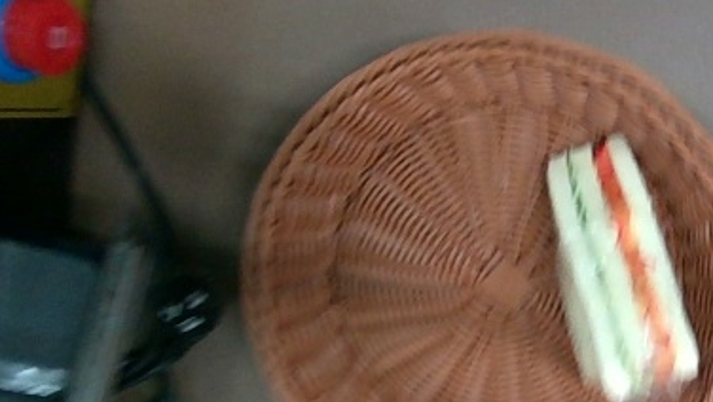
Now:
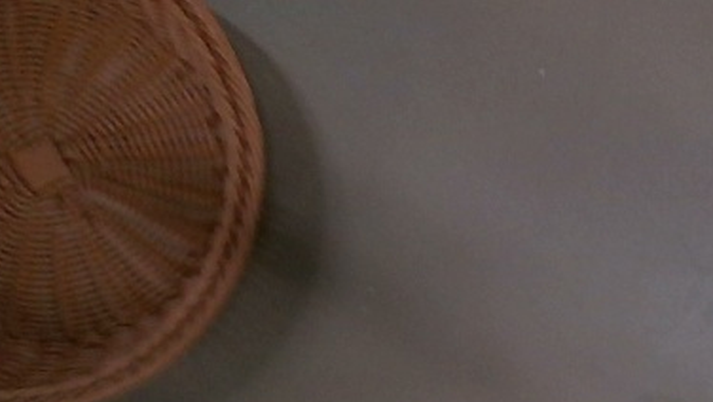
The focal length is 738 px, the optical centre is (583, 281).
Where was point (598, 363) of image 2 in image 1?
out of view
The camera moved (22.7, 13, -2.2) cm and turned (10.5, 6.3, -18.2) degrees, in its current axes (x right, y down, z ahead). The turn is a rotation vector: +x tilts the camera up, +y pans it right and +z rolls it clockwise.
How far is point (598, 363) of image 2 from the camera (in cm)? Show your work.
Match in image 1: out of view, so can't triangulate
Depth ≈ 49.9 cm
